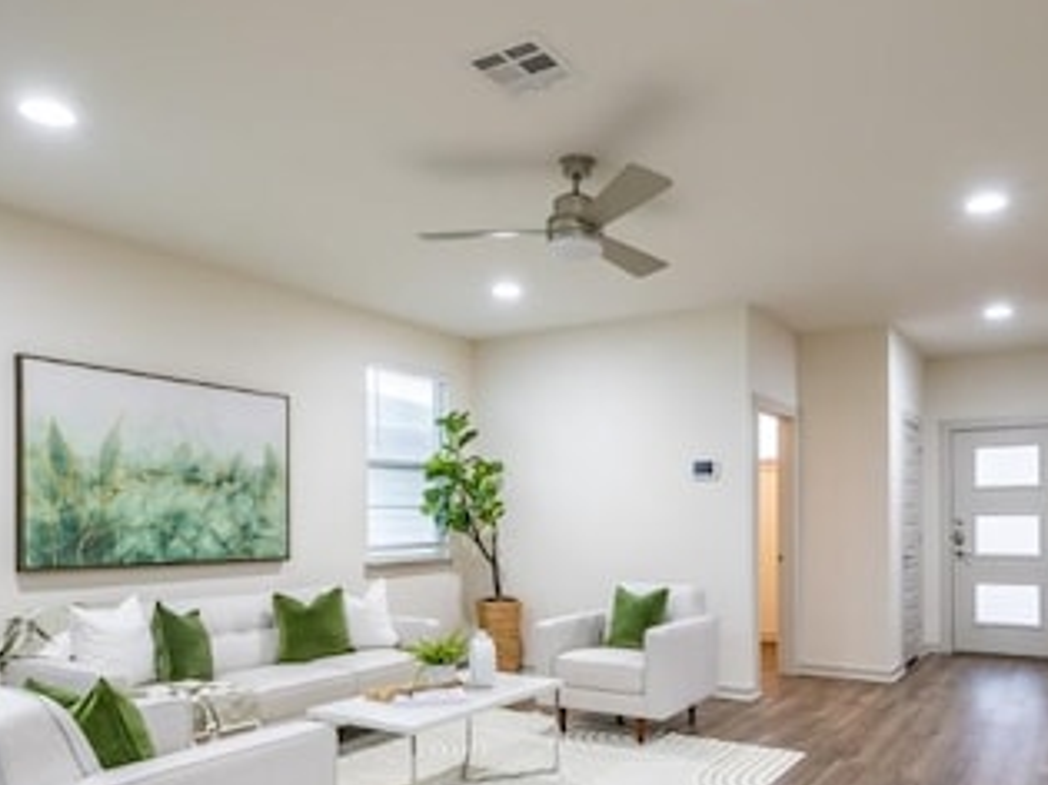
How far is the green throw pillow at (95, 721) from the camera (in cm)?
233.4
